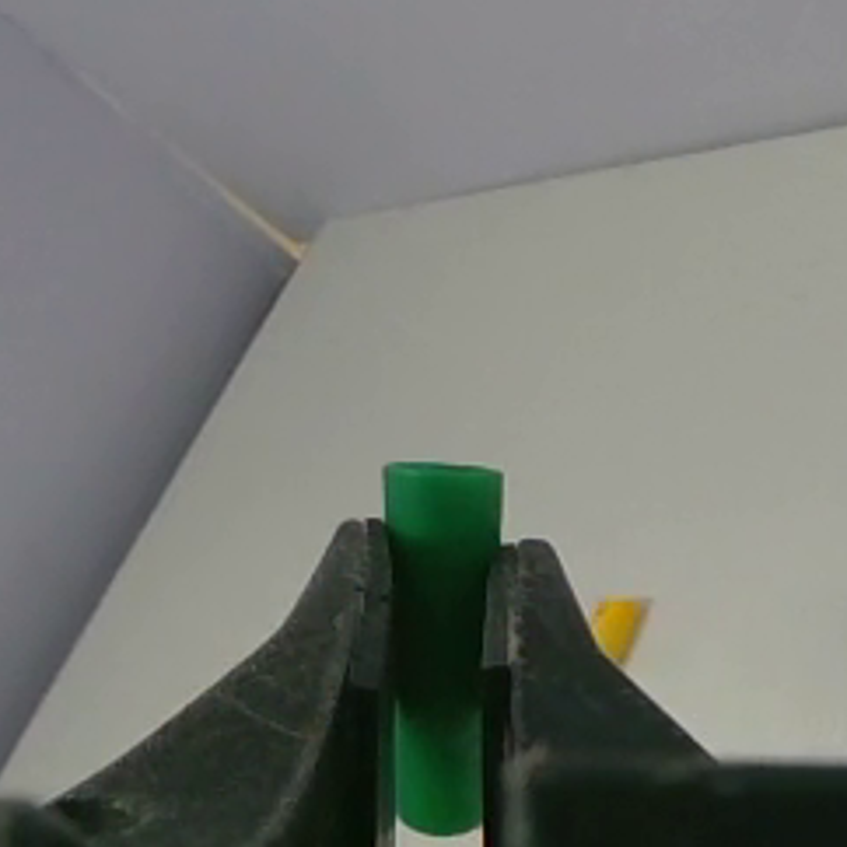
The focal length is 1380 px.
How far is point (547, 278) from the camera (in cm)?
66.8
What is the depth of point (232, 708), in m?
0.095
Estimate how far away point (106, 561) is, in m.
0.841
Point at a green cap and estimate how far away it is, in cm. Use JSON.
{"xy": [442, 509], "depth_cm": 14.0}
